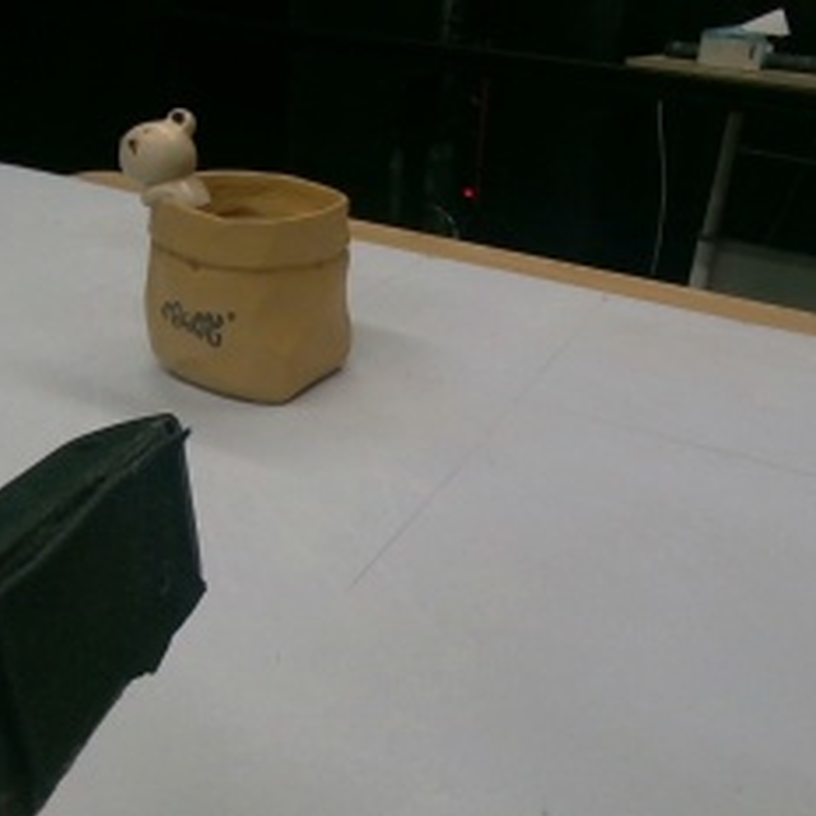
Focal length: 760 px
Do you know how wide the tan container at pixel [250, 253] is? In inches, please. Just about 3.0 inches.
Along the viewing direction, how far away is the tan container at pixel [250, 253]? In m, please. I'd say 0.280 meters.
